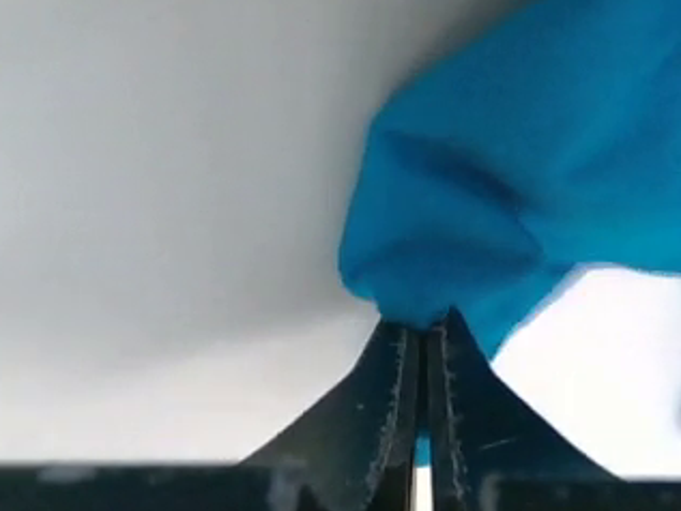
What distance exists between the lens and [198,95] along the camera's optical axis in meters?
0.126

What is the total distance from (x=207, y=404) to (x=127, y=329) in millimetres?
24

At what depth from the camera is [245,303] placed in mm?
149

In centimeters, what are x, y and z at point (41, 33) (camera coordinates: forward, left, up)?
(11.4, 3.9, 2.9)

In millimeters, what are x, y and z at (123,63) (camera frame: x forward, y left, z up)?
(120, 30, 26)

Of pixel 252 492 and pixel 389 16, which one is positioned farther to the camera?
pixel 389 16

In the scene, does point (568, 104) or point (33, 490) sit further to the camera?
point (568, 104)

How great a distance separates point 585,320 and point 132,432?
0.317ft

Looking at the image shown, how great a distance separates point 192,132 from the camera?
129 mm

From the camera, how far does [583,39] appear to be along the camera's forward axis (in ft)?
0.442

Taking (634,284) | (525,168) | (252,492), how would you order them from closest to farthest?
(252,492)
(525,168)
(634,284)

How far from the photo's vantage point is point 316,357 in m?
0.162

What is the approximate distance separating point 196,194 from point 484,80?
0.050 meters

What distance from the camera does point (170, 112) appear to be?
0.414ft

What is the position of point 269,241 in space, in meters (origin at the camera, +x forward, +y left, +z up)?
(0.145, 0.012, 0.002)

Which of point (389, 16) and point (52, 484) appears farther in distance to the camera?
point (389, 16)

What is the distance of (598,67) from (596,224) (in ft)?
0.097

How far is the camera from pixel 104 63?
11.9 centimetres

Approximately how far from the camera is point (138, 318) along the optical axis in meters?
0.143

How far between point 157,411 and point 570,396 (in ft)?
0.313

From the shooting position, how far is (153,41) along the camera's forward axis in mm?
120

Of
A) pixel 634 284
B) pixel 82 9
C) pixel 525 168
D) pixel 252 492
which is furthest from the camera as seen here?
pixel 634 284
